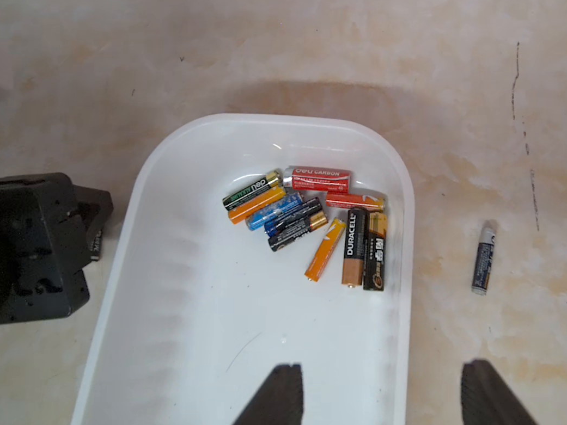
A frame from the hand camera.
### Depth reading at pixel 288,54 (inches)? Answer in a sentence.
The camera is 12.5 in from pixel 288,54.

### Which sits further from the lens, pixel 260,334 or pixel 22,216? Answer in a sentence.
My answer is pixel 260,334.

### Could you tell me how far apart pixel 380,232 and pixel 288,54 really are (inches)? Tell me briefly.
6.6 in or so.

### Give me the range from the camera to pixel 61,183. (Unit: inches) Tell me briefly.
Close to 9.0 in.

